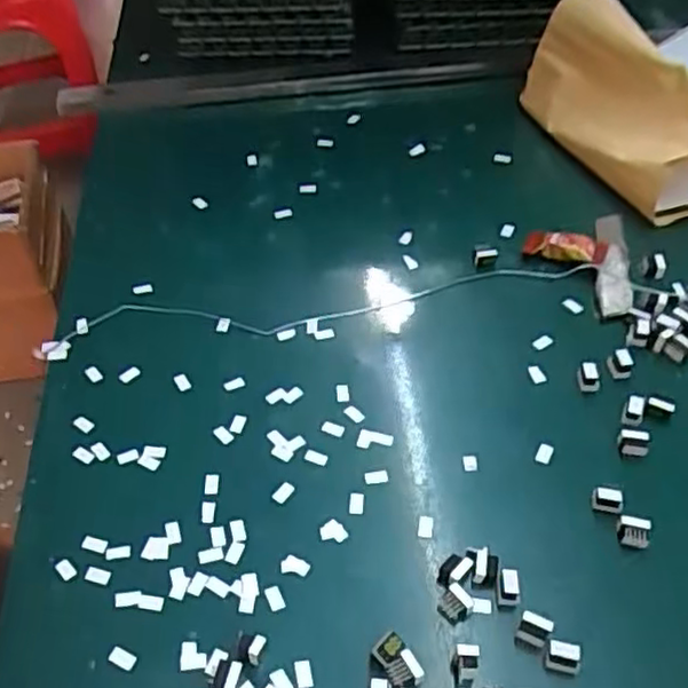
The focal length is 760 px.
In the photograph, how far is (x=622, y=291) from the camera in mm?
474

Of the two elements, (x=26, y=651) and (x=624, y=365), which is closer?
(x=26, y=651)

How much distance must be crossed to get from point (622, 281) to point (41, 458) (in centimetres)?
35.3

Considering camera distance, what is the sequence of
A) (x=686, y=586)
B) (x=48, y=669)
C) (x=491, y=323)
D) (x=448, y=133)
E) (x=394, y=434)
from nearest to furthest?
(x=48, y=669), (x=686, y=586), (x=394, y=434), (x=491, y=323), (x=448, y=133)

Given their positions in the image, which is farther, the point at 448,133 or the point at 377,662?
the point at 448,133

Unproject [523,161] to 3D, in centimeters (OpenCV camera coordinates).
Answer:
(12.8, -13.1, 58.0)

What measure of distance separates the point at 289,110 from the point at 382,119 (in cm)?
7.8

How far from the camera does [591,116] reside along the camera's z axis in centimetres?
58.0

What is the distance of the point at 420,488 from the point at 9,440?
3.411 feet

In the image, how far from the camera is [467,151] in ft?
1.93

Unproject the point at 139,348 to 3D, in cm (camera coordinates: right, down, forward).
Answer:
(-12.1, 0.3, 43.6)

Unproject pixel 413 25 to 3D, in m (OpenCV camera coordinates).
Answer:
(0.056, -0.264, 0.663)

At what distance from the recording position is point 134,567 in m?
0.34

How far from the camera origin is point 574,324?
46.5cm

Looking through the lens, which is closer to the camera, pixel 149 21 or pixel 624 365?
pixel 624 365

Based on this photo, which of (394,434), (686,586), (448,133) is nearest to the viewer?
(686,586)

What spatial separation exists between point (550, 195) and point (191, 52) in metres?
0.33

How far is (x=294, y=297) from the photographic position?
47.5 centimetres

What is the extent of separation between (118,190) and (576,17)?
0.35 metres

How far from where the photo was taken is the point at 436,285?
0.49 meters

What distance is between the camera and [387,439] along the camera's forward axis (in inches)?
15.68

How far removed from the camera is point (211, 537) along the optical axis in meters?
0.35

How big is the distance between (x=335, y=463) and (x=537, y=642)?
12.6 centimetres
